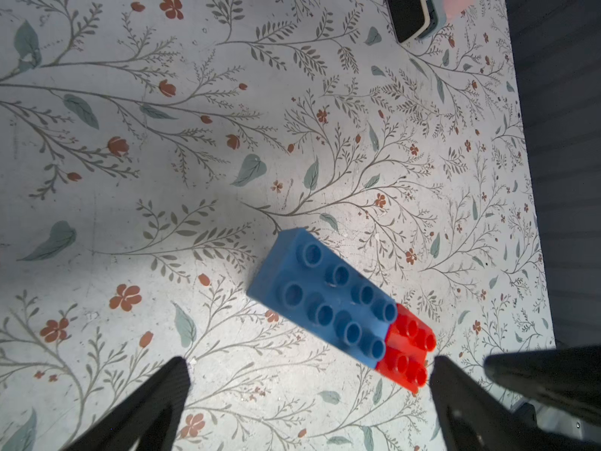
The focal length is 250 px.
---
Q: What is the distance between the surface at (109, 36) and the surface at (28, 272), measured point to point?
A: about 5.9in
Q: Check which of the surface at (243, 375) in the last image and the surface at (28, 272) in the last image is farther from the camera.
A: the surface at (243, 375) in the last image
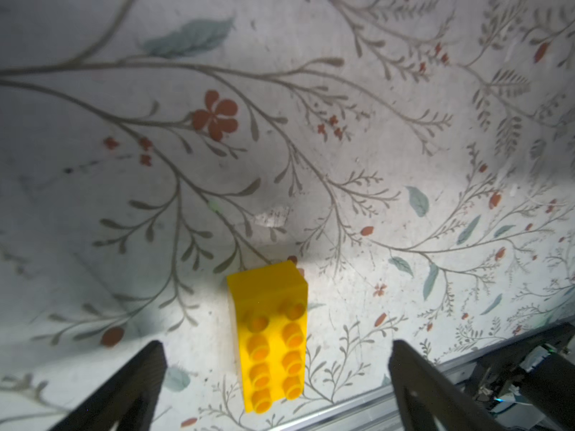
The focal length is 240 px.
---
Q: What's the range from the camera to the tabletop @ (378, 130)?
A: about 4.4in
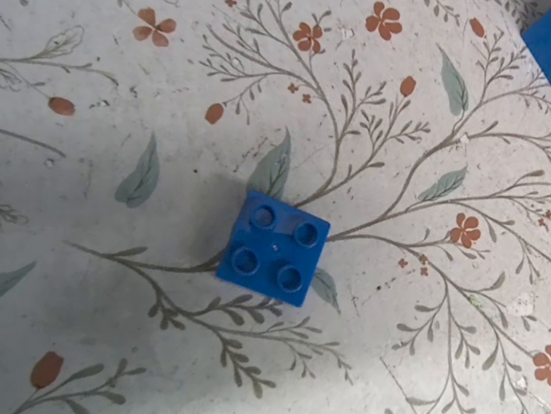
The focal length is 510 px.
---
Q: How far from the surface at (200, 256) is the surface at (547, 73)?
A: about 7.2in
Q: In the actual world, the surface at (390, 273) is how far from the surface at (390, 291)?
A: about 0.3in
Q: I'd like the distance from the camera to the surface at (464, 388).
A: about 8.2in
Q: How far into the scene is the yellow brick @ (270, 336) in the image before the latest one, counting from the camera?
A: about 4.0in
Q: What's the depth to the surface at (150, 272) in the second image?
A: about 3.6in
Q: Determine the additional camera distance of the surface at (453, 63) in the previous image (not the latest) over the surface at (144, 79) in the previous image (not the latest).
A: about 1.8in
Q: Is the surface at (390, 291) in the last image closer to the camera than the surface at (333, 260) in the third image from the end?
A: no
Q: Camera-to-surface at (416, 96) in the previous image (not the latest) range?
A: about 4.5in
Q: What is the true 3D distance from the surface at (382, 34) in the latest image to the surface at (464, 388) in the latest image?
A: about 6.0in
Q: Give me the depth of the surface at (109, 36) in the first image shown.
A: about 6.8in
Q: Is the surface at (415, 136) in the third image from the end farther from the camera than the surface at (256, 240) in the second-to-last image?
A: yes
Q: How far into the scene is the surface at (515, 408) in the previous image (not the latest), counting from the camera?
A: about 12.5in
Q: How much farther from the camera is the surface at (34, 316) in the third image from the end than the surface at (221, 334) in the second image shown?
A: 1.2in
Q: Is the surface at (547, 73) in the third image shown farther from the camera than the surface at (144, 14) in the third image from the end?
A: yes
